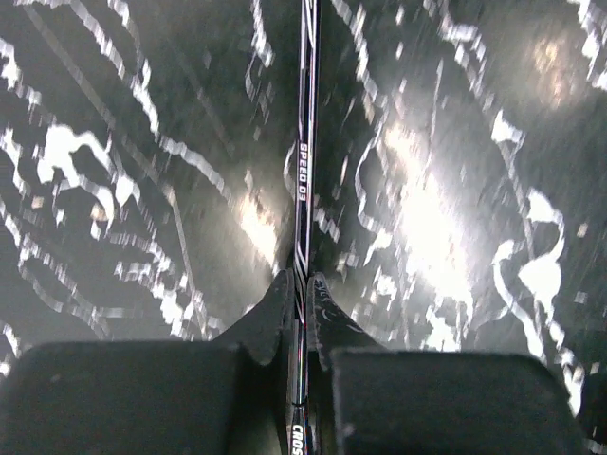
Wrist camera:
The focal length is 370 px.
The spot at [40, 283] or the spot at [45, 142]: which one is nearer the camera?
the spot at [45, 142]

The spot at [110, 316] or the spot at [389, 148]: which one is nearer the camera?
the spot at [389, 148]

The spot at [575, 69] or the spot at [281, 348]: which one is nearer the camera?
the spot at [281, 348]

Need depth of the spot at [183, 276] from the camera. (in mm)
approximately 162 mm

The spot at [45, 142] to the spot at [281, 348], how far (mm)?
approximately 137 mm

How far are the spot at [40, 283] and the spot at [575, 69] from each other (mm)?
approximately 232 mm

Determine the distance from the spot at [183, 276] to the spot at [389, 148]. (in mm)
approximately 101 mm

